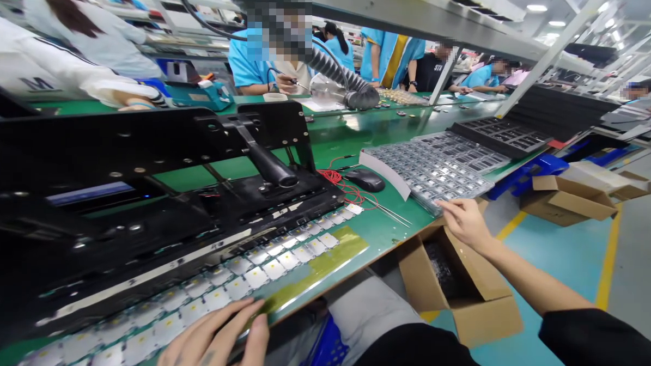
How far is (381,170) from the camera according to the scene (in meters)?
0.420

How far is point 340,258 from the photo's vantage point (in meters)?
0.286

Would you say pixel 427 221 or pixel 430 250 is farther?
pixel 430 250

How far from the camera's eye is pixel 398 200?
0.373 metres

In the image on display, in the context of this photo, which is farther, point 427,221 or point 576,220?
point 576,220

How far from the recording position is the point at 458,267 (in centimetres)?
72.1

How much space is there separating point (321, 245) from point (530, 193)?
1722 mm

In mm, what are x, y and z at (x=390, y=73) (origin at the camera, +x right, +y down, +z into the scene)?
(486, -1130, 1237)

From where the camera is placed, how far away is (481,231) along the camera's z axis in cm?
23.8

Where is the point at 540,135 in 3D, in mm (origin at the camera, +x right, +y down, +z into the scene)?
(863, -270, 471)

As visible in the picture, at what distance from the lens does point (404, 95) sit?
0.983 m

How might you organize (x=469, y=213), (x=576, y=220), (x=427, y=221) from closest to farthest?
(x=469, y=213) → (x=427, y=221) → (x=576, y=220)

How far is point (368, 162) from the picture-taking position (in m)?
0.452

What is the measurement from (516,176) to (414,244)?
114.5 centimetres

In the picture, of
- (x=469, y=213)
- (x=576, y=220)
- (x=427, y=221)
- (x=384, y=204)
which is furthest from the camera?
(x=576, y=220)

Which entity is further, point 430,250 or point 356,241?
point 430,250

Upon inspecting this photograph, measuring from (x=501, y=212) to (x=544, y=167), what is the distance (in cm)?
59.6

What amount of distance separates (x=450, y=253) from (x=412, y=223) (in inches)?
31.46

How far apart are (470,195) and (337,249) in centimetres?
33.8

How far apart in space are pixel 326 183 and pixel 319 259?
6.89 inches

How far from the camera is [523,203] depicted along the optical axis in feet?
3.248

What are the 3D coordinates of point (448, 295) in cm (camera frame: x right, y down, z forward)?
(57.9, 73.2, 68.0)

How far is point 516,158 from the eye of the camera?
0.422 meters
